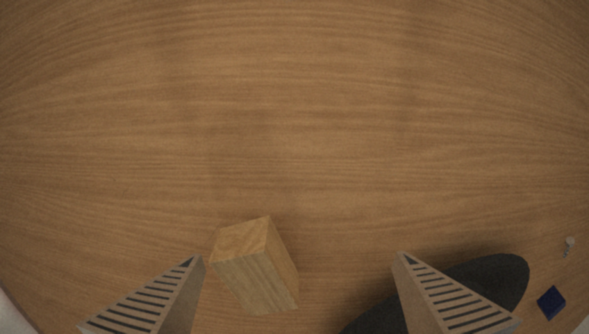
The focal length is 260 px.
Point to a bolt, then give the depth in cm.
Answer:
(569, 244), 15.1 cm

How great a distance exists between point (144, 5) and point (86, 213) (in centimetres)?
13.9

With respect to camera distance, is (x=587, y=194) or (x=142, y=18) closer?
(x=142, y=18)

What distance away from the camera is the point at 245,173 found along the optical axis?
0.126 metres

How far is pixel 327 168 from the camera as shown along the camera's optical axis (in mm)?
125

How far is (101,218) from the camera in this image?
0.461 feet

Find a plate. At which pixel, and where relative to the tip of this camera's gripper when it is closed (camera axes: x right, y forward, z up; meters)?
(476,275), offset (0.137, 0.037, -0.037)

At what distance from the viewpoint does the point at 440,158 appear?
0.123 metres

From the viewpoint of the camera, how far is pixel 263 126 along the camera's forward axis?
11.7 cm

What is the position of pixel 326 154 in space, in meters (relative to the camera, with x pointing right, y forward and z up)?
(0.015, 0.122, 0.006)

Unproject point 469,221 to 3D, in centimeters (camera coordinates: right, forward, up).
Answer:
(11.4, 14.1, -3.6)

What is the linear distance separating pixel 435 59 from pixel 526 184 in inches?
4.64

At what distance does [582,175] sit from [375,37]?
232mm

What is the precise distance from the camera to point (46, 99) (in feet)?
0.348

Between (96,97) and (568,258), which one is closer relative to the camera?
(96,97)

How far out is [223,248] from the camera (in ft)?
0.398

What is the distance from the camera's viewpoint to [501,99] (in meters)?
0.108

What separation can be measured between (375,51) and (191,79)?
8.3 centimetres

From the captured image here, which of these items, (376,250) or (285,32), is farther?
(376,250)

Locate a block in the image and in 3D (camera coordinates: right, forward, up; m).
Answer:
(551, 303), at (0.328, 0.182, -0.174)
